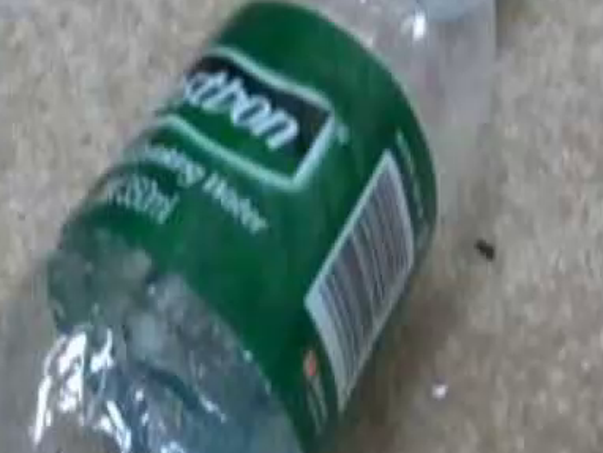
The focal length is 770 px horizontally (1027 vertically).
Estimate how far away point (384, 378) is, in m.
0.180
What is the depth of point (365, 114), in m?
0.147
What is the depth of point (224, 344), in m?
0.127
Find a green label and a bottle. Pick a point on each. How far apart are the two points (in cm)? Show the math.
Green label: at (277, 187), depth ≈ 13.7 cm
Bottle: at (161, 379), depth ≈ 12.6 cm
Offset in the image plane ≈ 3.1 cm
Depth offset = 13.7 − 12.6 = 1.1 cm
Straight-line distance = √(offset in the image plane² + depth offset²) = √(3.1² + 1.1²) = 3.3 cm
